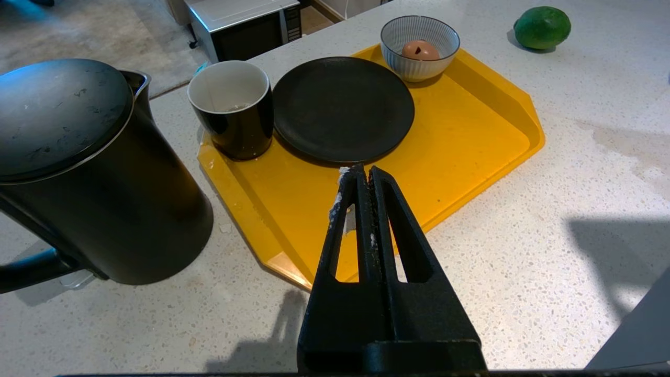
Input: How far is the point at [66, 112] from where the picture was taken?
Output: 9.4 in
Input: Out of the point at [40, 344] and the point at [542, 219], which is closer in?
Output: The point at [40, 344]
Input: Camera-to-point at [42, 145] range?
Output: 8.7 in
